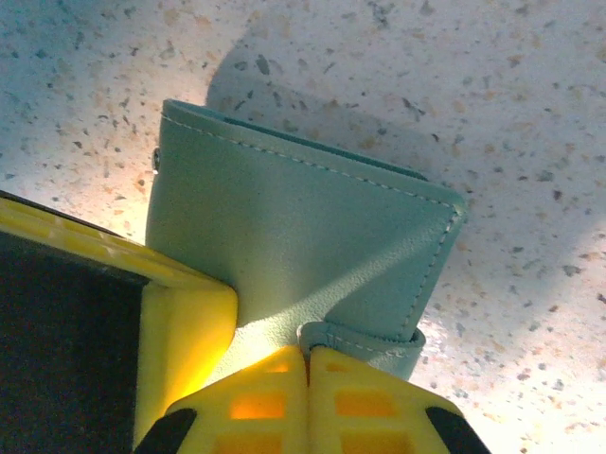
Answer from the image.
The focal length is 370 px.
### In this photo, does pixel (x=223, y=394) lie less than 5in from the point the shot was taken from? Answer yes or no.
Yes.

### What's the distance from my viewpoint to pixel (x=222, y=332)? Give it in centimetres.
Depth: 9.1cm.

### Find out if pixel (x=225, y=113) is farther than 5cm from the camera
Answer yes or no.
Yes.

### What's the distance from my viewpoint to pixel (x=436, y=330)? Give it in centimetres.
About 10.9cm from the camera.

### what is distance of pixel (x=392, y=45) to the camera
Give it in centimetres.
Depth: 9.0cm.

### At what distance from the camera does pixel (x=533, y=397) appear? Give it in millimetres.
The camera is 109mm from pixel (x=533, y=397).

